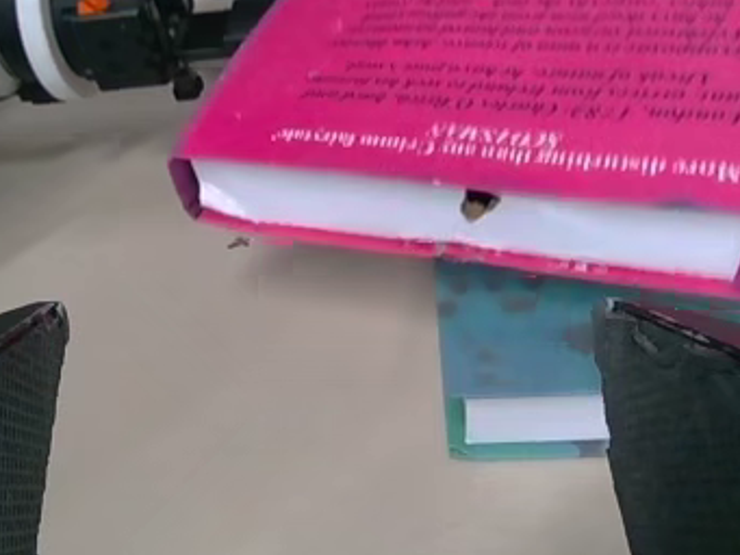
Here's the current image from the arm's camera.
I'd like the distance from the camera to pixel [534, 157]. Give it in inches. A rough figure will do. 9 in.
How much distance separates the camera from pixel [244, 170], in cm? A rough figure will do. 25 cm.
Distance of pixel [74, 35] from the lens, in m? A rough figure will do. 0.31 m.
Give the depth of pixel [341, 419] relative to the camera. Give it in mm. 274 mm.
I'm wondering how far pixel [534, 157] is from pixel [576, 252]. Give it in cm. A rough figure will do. 3 cm.
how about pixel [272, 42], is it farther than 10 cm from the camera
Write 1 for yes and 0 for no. 1
